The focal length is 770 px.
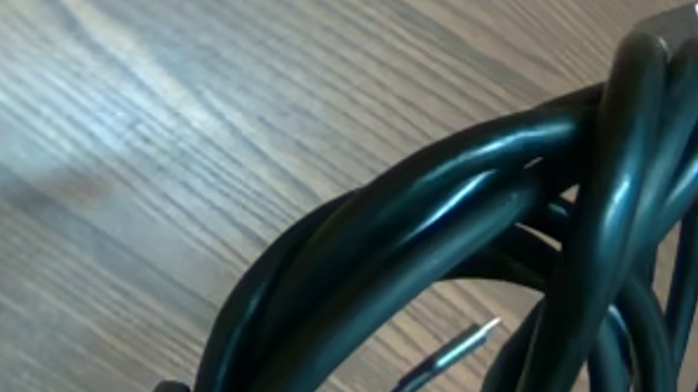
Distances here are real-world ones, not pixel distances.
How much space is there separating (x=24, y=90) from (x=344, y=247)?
0.242 metres

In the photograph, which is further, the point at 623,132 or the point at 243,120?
the point at 243,120

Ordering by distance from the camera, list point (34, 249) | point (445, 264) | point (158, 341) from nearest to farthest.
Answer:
point (445, 264) < point (34, 249) < point (158, 341)

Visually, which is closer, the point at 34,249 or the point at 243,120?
the point at 34,249

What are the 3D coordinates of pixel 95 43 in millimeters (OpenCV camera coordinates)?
(-101, -61, 293)

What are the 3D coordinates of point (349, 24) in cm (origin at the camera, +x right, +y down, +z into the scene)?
(-0.1, -7.8, 34.6)

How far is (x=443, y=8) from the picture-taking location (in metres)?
0.370

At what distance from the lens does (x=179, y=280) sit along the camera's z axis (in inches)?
12.12

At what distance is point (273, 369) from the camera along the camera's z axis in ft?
0.251

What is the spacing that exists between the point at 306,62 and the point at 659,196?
0.890ft

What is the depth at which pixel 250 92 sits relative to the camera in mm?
323

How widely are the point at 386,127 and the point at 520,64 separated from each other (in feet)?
0.276

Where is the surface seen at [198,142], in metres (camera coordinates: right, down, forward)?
(-0.063, -0.023, 0.312)

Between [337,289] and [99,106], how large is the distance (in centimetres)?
24.1

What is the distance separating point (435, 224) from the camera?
0.074m

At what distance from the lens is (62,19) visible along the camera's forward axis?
28.7cm

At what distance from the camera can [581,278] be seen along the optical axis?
76 millimetres

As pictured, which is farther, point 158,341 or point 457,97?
point 457,97

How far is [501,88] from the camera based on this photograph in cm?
38.5

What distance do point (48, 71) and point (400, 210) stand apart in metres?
0.247

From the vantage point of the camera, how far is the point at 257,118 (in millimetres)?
325

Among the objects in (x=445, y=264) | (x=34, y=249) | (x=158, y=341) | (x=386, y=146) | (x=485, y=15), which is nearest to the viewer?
(x=445, y=264)
